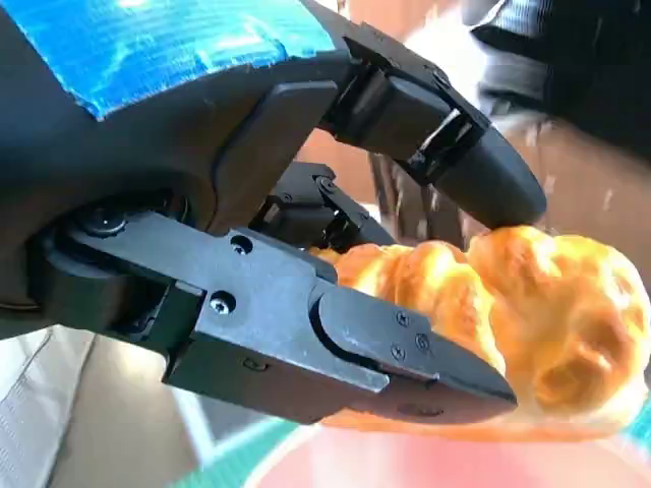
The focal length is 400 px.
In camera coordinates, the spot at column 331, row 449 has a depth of 24.5 centimeters.
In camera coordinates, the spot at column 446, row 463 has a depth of 26.2 centimeters.
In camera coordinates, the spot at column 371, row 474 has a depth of 25.6 centimeters.
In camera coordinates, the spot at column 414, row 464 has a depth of 26.3 centimeters.
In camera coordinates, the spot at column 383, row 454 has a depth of 26.2 centimeters.
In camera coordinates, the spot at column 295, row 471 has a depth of 22.5 centimeters.
